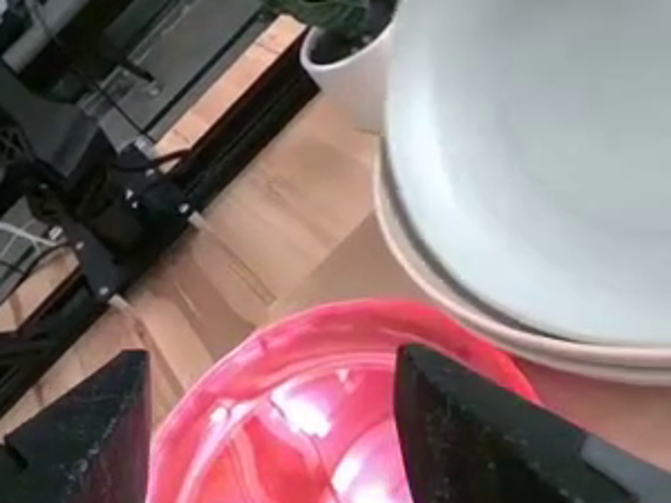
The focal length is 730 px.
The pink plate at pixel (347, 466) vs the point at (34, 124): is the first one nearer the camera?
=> yes
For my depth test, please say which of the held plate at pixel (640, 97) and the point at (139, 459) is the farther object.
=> the held plate at pixel (640, 97)
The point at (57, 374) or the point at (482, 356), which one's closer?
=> the point at (482, 356)
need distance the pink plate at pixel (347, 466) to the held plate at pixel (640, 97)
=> about 16.2 centimeters
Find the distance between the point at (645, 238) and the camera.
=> about 23.8 centimeters
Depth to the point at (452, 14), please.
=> about 29.3 centimeters
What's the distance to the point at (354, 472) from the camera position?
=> about 24.1 centimeters
